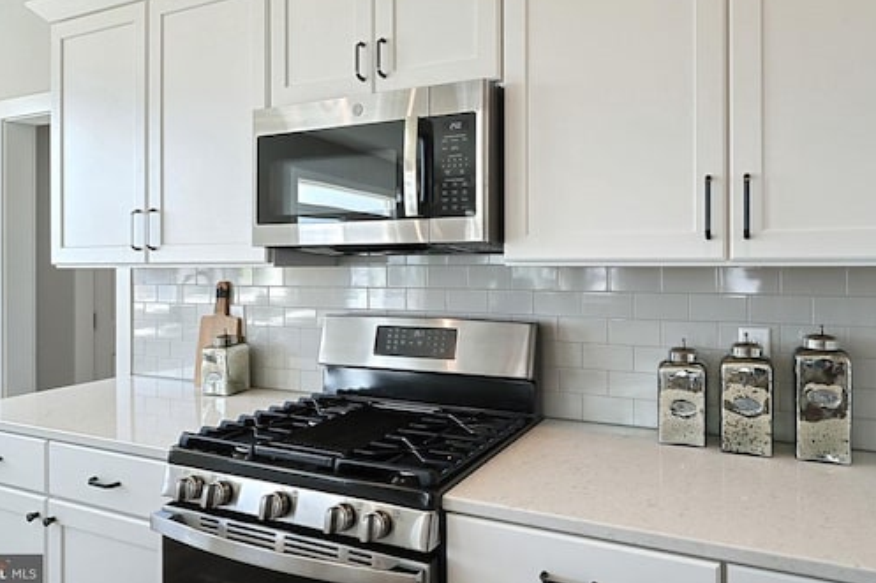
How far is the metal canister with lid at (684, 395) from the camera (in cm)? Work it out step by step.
Edge pixels: (681, 344), (681, 445)
Physical size: about 26.1 cm
Size in pixels = 445 - 344 = 101 px
Focal length: about 630 px
Depth = focal length * physical size / size in pixels = 630 * 26.1 / 101 = 162.8 cm
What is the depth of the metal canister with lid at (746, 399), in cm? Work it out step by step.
Edge pixels: (746, 340), (746, 454)
Physical size: about 27.9 cm
Size in pixels = 454 - 340 = 114 px
Depth = focal length * physical size / size in pixels = 630 * 27.9 / 114 = 154.2 cm
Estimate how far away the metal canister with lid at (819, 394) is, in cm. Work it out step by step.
Edge pixels: (822, 325), (821, 463)
Physical size: about 32.3 cm
Size in pixels = sqrt((822 - 821)^2 + (463 - 325)^2) = 138 px
Depth = focal length * physical size / size in pixels = 630 * 32.3 / 138 = 147.5 cm
